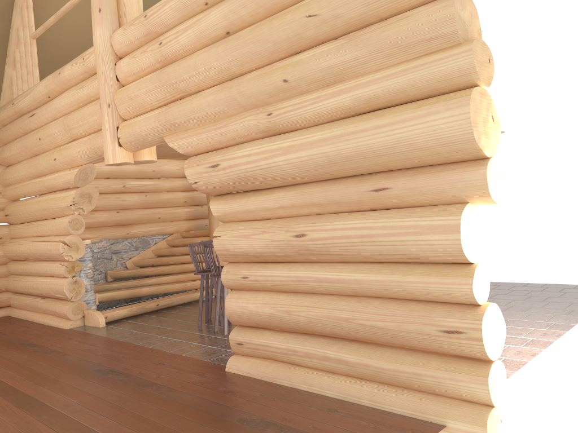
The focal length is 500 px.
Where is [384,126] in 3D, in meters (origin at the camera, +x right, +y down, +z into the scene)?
(0.76, -0.72, 3.96)

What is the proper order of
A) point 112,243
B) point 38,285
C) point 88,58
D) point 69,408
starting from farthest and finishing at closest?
point 112,243 > point 38,285 > point 88,58 > point 69,408

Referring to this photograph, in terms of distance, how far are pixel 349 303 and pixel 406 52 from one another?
215cm

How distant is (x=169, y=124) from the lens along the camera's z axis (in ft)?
20.2

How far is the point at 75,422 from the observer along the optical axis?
14.5 ft

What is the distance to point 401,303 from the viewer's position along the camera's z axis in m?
4.08

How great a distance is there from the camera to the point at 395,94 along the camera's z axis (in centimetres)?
398

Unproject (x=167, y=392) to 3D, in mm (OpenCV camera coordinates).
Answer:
(-1209, 1753, 4974)

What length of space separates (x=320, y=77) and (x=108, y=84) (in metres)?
3.92

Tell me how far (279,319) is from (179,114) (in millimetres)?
2743

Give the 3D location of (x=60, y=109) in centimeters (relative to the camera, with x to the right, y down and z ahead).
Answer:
(-392, -183, 856)

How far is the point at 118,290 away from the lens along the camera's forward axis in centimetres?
982

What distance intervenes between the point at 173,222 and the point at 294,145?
7638 millimetres

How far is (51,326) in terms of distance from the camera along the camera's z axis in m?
9.11

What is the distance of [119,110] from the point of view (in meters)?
7.03

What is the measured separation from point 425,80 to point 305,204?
161cm

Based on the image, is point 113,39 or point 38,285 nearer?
point 113,39

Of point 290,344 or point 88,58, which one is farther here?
point 88,58

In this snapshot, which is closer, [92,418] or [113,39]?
[92,418]

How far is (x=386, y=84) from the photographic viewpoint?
3998 millimetres

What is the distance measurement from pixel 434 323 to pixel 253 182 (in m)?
2.35

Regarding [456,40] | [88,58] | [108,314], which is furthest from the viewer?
[108,314]

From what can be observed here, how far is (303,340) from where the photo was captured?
15.9 feet
